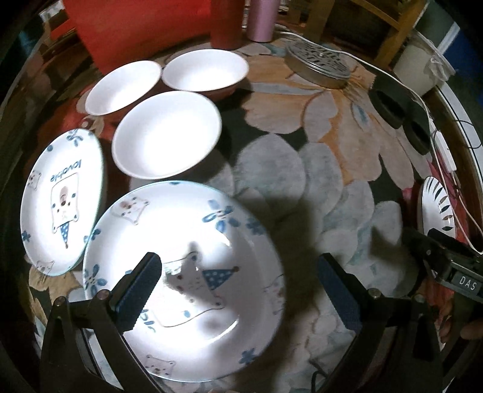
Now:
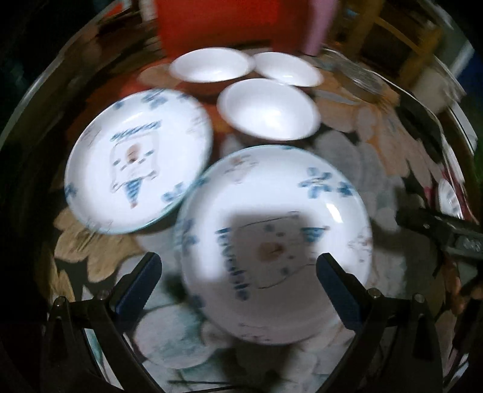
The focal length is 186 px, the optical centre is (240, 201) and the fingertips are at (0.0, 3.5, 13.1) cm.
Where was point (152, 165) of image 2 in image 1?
[76, 208]
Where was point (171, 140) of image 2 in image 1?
[86, 181]
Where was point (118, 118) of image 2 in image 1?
[52, 160]
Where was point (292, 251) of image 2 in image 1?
[193, 294]
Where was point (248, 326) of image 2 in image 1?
[154, 358]
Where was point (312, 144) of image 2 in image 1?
[234, 159]
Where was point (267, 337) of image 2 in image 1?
[167, 371]
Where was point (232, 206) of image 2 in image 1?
[132, 249]
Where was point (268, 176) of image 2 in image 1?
[164, 214]
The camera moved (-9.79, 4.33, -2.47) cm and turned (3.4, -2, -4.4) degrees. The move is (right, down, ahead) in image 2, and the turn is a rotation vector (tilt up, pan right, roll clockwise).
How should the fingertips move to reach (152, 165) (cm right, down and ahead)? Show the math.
In image 1: (76, 208)
Lens distortion: too large to triangulate
Depth by eye ≈ 19.3 cm
Right of the camera ≈ -10.1 cm
Down from the camera ≈ -4.1 cm
From the fingertips = (right, down, depth) - fingertips = (-10.1, -4.1, 19.3) - (0.0, 3.5, 13.1) = (-10.1, -7.6, 6.2) cm
If I closed now, would that point be between the fingertips? no
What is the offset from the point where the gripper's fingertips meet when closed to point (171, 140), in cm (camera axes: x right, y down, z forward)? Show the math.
In image 1: (86, 181)
Lens distortion: too large to triangulate
Depth by eye ≈ 20.4 cm
Right of the camera ≈ -8.4 cm
Down from the camera ≈ -7.3 cm
From the fingertips = (right, down, depth) - fingertips = (-8.4, -7.3, 20.4) - (0.0, 3.5, 13.1) = (-8.4, -10.8, 7.3) cm
If I closed now, would that point be between the fingertips? no
